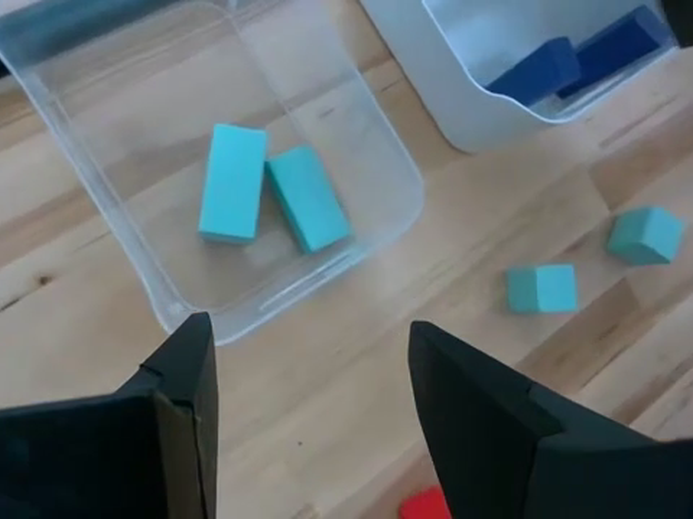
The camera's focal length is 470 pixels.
- If the image were flipped only top to bottom, which side of the teal block at <230, 206> would the teal cube at <644, 242> be on, right or left?
- Right.
- Measuring horizontal pixel position from the image's left edge, is the teal cube at <644, 242> nearer to that edge than the teal block at <230, 206>?
- No.
